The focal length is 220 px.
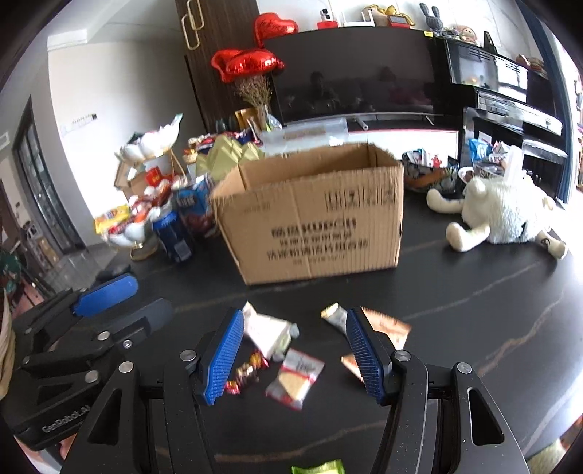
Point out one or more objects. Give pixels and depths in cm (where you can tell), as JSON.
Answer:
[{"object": "orange-brown wrapper", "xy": [392, 329], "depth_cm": 21.7}, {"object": "table", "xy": [473, 309], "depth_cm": 22.1}, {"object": "plush toy", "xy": [503, 214]}]

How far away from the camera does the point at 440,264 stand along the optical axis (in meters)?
0.29

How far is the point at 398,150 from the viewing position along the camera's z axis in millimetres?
1225

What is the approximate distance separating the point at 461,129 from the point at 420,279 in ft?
4.79

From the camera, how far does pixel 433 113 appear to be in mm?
1232

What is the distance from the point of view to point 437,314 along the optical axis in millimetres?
235

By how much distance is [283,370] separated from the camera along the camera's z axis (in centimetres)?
22.3

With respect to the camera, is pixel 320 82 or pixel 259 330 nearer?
pixel 259 330

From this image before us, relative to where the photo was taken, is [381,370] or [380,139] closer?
[381,370]

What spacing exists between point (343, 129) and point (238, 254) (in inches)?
14.37

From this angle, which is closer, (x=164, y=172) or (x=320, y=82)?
(x=320, y=82)

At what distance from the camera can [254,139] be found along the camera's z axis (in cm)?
141.6

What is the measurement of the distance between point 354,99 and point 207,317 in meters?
1.64

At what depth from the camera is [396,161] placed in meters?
0.23

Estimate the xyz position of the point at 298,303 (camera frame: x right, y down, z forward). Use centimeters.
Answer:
(0.5, 7.2, 30.3)

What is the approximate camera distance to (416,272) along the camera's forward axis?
0.967 feet

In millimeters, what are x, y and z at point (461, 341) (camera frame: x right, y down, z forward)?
(198, 108, 197)

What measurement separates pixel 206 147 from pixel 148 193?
3.303 ft
